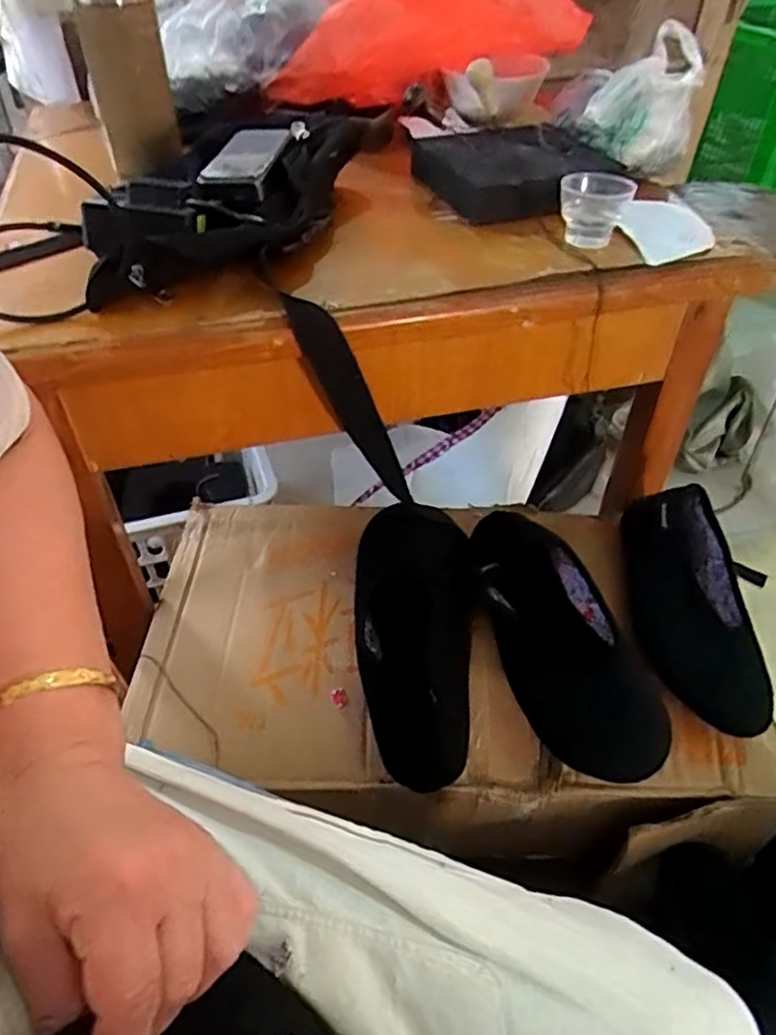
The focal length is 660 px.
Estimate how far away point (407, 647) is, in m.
0.536
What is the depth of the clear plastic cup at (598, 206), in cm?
52.7
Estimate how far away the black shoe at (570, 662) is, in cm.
56.8
